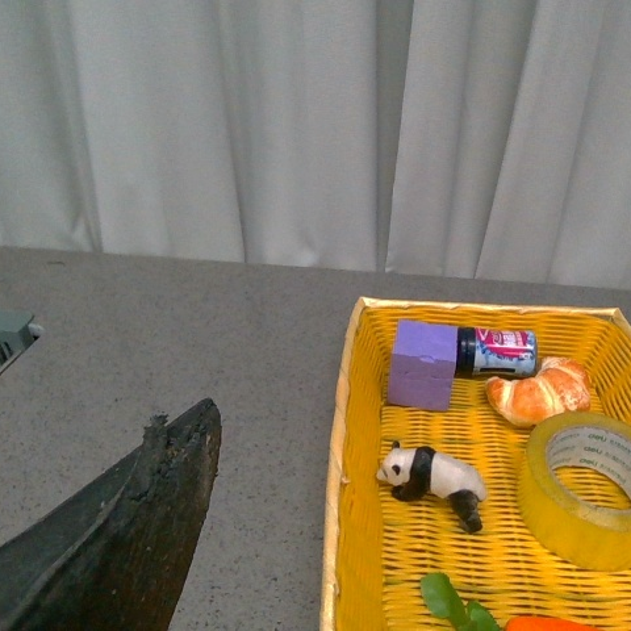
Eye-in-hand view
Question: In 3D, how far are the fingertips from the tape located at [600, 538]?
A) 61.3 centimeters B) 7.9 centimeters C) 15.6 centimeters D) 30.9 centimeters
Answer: D) 30.9 centimeters

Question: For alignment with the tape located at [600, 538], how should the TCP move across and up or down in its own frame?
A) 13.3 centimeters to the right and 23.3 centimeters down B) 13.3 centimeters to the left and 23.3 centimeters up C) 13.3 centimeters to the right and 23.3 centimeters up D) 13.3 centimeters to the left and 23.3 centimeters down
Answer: A) 13.3 centimeters to the right and 23.3 centimeters down

